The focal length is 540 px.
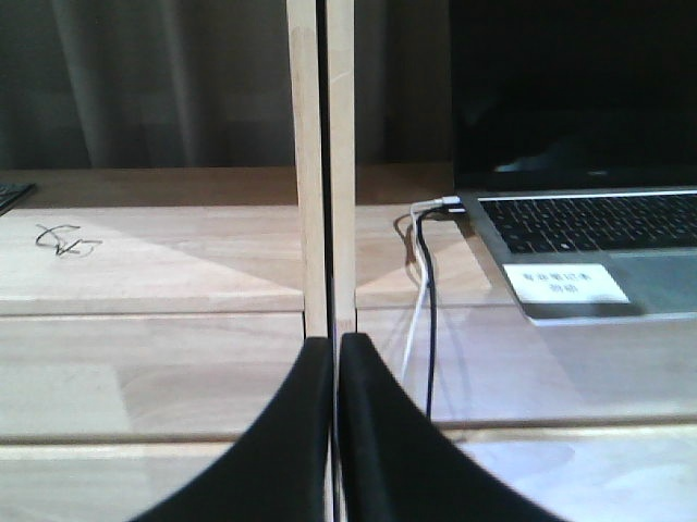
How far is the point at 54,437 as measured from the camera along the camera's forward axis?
20.24 inches

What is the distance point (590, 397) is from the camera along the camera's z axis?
497 millimetres

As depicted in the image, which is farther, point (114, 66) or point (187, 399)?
point (114, 66)

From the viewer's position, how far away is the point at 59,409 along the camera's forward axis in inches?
19.52

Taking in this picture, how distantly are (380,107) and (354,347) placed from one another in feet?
2.20

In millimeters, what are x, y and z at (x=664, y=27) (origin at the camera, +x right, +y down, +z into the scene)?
(347, -224, 571)

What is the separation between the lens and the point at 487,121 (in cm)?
58.0

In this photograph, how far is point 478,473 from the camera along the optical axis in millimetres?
69

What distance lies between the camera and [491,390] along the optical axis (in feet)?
1.61

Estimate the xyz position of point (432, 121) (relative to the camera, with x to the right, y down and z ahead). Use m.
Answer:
(0.136, -0.165, 0.753)

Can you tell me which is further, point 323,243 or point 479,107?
point 479,107

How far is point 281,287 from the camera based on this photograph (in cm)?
44.4

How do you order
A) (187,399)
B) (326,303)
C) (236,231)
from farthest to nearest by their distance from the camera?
(236,231) > (187,399) > (326,303)

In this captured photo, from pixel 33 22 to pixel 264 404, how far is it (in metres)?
0.59

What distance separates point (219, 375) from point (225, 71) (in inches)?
17.54

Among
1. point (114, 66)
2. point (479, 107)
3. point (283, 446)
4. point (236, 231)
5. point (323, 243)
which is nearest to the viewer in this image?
point (283, 446)

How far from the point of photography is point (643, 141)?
58.5cm

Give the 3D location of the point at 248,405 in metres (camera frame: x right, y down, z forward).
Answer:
(-0.079, 0.152, 0.493)

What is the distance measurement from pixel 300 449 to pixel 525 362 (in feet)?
1.46

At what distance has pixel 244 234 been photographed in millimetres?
531

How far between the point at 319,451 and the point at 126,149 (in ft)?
2.59

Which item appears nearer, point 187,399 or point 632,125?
point 187,399

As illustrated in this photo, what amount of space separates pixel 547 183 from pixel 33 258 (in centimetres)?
52.0
